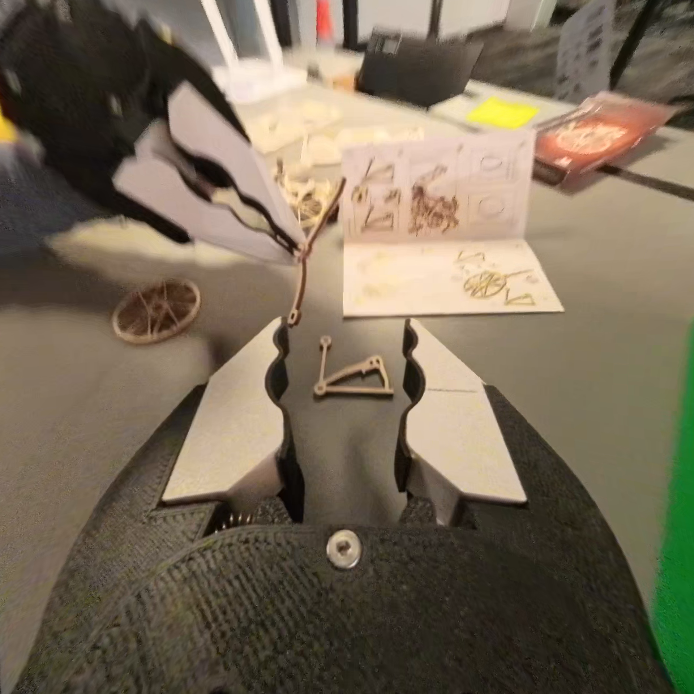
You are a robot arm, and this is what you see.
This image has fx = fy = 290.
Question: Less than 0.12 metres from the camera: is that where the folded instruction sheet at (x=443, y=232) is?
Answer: no

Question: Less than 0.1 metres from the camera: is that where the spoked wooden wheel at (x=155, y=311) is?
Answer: no

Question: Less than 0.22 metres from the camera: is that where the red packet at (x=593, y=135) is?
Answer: no

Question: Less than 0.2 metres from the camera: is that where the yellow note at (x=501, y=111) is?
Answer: no

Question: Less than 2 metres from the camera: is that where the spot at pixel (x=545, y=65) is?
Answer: no

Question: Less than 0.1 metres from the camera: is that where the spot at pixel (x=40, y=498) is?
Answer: no

